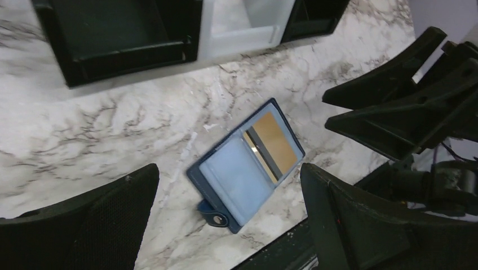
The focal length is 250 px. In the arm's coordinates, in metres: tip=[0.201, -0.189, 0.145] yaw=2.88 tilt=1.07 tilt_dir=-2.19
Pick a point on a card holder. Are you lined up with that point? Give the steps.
Card holder: at (236, 175)
Spot straight below the gripper: (164, 164)
Error right in the image: about 0.082 m
Error up in the image: about -0.014 m
Image right, in the arm's axes = (cos(yaw), sin(yaw)) = (cos(2.88), sin(2.88)) = (-0.966, 0.259)
Image up, in the arm's axes = (-sin(yaw), cos(yaw)) = (-0.259, -0.966)
Move = error right * image right + error up * image up = 0.082 * (-0.966, 0.259) + (-0.014) * (-0.259, -0.966) = (-0.076, 0.035) m
New position = tip + move = (0.201, -0.189) + (-0.076, 0.035) = (0.125, -0.154) m
Distance to move = sqrt((-0.076)^2 + 0.035^2) = 0.084 m
Lined up (within 0.02 m)? 0.084 >= 0.02, so no
